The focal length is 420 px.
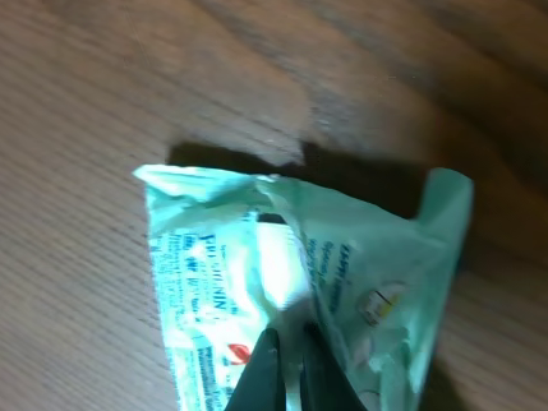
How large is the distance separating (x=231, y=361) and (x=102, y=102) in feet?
0.26

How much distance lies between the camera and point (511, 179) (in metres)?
0.09

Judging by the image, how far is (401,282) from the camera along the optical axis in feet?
0.31

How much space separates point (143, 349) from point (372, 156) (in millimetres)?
95

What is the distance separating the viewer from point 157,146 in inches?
4.53

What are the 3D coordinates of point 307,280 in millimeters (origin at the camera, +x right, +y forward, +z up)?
(8, 93, -17)

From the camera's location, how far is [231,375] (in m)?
0.10

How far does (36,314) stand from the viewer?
0.14 metres

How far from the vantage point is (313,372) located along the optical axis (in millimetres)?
70

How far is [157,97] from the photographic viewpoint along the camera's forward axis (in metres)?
0.11

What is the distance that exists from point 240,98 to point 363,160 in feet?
0.11

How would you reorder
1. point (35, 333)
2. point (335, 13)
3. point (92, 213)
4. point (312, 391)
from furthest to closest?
point (35, 333) > point (92, 213) > point (335, 13) > point (312, 391)

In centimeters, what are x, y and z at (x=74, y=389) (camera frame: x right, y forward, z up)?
(-7.2, 14.9, -6.7)

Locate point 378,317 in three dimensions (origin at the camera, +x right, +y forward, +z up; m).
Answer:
(0.024, 0.095, -0.026)

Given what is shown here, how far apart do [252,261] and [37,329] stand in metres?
0.10

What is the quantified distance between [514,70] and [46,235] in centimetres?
13.8

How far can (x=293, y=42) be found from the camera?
0.322 feet

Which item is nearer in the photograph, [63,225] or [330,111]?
[330,111]

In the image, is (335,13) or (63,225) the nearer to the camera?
(335,13)

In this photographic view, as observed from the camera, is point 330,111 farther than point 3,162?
No

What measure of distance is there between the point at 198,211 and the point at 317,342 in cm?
4.6

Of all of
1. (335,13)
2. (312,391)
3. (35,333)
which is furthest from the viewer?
(35,333)

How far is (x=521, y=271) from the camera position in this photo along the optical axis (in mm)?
96
